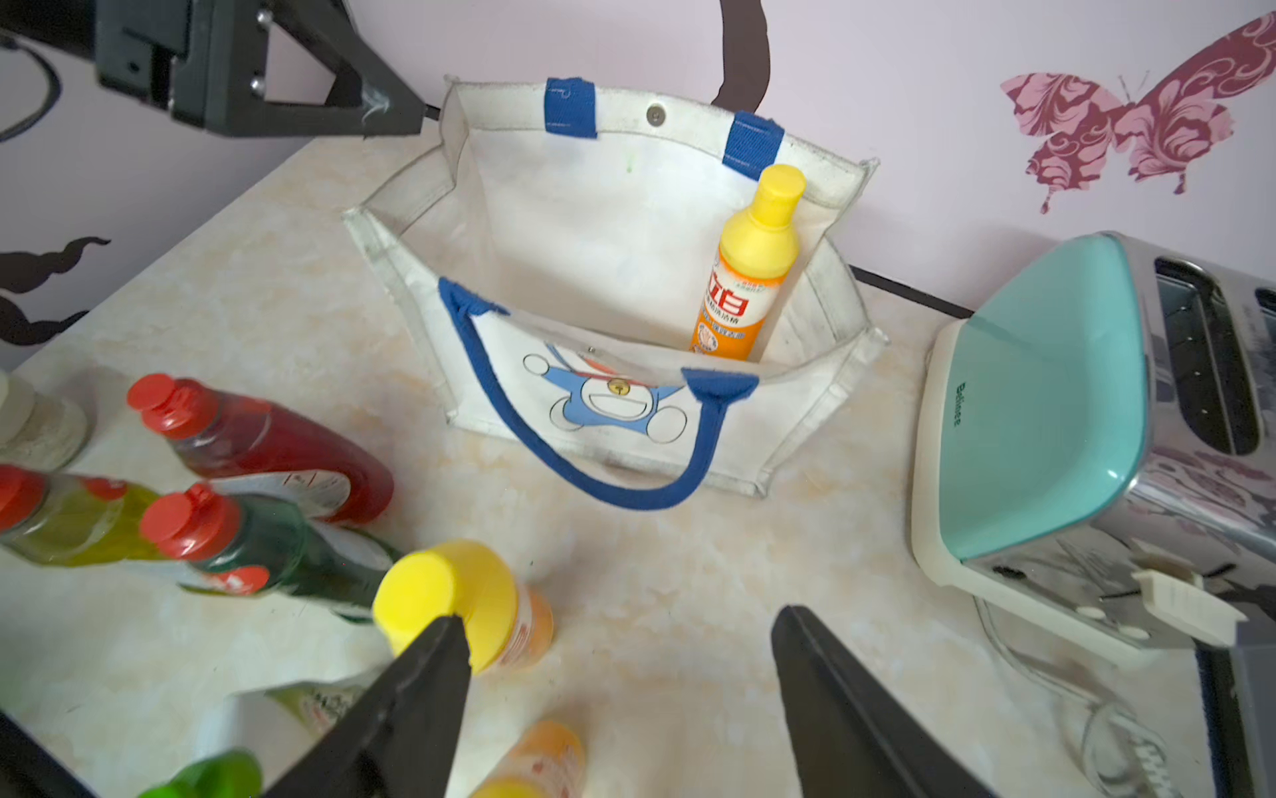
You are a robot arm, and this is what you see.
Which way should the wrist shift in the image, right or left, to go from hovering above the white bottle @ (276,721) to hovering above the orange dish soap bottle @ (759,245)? right
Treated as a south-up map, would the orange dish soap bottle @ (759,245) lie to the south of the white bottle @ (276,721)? yes
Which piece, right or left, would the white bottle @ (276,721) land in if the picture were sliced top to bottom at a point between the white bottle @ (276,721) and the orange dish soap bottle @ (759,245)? left
